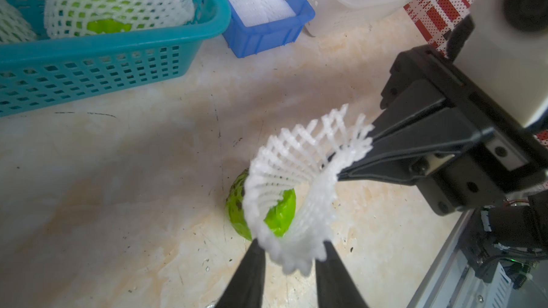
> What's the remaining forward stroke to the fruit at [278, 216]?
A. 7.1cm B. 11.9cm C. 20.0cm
A.
